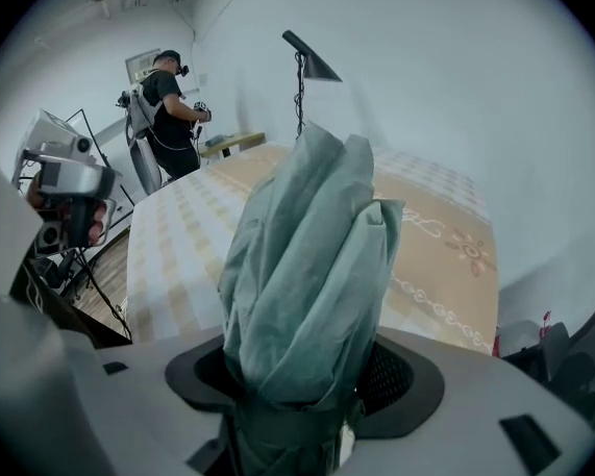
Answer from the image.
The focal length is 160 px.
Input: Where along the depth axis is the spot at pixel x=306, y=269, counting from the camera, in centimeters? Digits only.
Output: 7
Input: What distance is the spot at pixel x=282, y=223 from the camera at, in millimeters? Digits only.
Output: 73
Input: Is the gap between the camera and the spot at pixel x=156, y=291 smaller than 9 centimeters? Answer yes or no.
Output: No
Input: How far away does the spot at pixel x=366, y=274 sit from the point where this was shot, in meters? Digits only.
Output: 0.06
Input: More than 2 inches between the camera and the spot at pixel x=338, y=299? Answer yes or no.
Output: Yes
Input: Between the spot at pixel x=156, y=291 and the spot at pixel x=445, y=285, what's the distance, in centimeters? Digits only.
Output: 43
